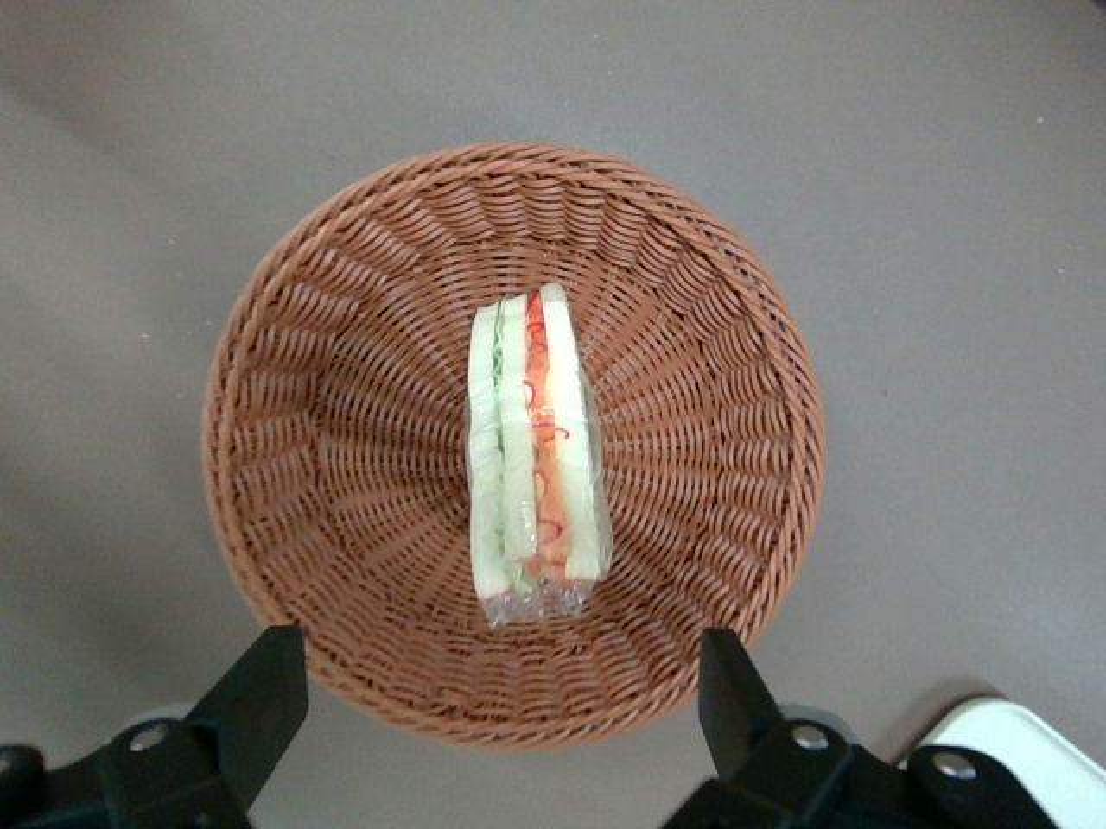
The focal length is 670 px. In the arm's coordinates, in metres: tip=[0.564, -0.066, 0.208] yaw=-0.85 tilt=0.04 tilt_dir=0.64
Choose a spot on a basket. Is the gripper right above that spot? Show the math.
Basket: at (348, 346)
Where the gripper would land: (522, 538)
Offset right in the picture: about -0.094 m
Offset up in the picture: about 0.070 m
Picture right, in the arm's axes = (cos(yaw), sin(yaw)) = (cos(-0.85), sin(-0.85)) = (0.660, -0.751)
Picture up, in the arm's axes = (-sin(yaw), cos(yaw)) = (0.751, 0.660)
Move = offset right * picture right + offset up * picture up = -0.094 * (0.660, -0.751) + 0.070 * (0.751, 0.660) = (-0.009, 0.117) m
New position = tip + move = (0.564, -0.066) + (-0.009, 0.117) = (0.555, 0.051) m
Length of the move = sqrt((-0.009)^2 + 0.117^2) = 0.117 m
Lined up (within 0.02 m)? 0.117 >= 0.02, so no
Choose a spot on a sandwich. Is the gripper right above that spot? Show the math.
Sandwich: at (538, 456)
Where the gripper would land: (522, 538)
Offset right in the picture: about 0.006 m
Offset up in the picture: about 0.027 m
Picture right, in the arm's axes = (cos(yaw), sin(yaw)) = (cos(-0.85), sin(-0.85)) = (0.660, -0.751)
Picture up, in the arm's axes = (-sin(yaw), cos(yaw)) = (0.751, 0.660)
Move = offset right * picture right + offset up * picture up = 0.006 * (0.660, -0.751) + 0.027 * (0.751, 0.660) = (0.024, 0.013) m
New position = tip + move = (0.564, -0.066) + (0.024, 0.013) = (0.588, -0.053) m
Length of the move = sqrt(0.024^2 + 0.013^2) = 0.027 m
Lined up (within 0.02 m)? 0.027 >= 0.02, so no
